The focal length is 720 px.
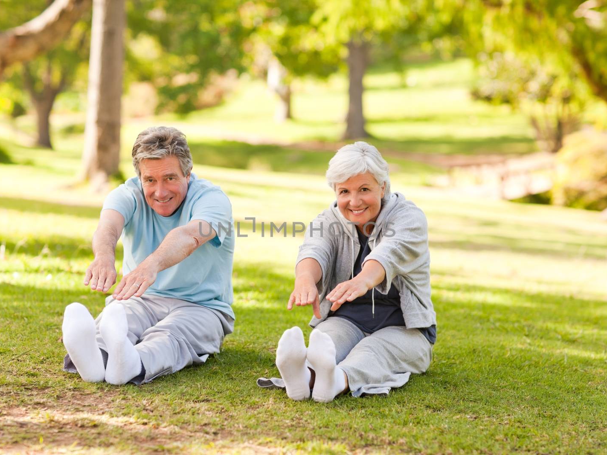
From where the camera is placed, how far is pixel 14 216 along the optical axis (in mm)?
9093

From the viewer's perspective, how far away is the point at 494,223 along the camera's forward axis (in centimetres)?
1359

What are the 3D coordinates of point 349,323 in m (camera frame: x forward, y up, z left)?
(4.16, -0.55, -0.27)

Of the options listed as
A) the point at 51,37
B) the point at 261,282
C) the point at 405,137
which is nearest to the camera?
the point at 261,282

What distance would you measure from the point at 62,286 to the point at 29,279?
303 millimetres

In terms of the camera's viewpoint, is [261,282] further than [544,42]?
No

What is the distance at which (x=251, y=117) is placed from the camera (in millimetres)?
37910

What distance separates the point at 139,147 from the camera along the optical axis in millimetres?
4029

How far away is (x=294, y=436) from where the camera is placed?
3.09 meters

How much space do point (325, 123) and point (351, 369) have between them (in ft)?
105

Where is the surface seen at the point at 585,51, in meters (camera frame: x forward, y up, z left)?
(15.71, 3.81, -6.09)

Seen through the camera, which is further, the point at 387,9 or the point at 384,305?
the point at 387,9

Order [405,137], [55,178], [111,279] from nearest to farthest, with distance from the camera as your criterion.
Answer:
[111,279]
[55,178]
[405,137]

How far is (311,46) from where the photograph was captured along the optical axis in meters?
24.5

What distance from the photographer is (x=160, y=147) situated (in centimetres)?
402

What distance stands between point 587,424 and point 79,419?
7.78ft

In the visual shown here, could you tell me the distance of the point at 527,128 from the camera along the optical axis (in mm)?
34211

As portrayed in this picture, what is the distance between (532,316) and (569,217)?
10.7 m

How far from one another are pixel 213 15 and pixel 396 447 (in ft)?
82.1

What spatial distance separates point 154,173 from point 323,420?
66.4 inches

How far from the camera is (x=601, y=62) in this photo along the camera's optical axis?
15359mm

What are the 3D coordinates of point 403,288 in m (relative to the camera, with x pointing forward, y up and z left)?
(4.03, -0.34, -0.56)

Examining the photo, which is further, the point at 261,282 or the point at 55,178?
the point at 55,178
